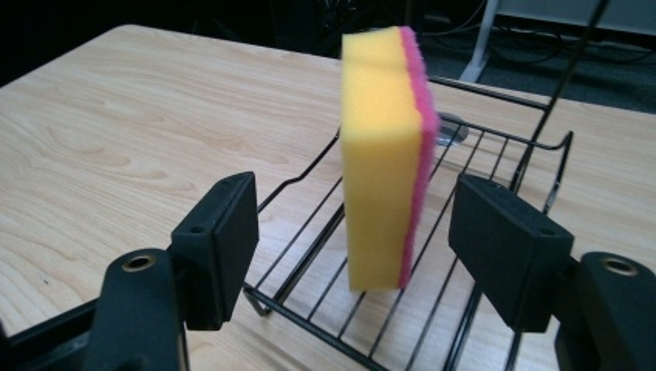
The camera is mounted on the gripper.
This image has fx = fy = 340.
At full length, the sponge measures close to 12 centimetres.
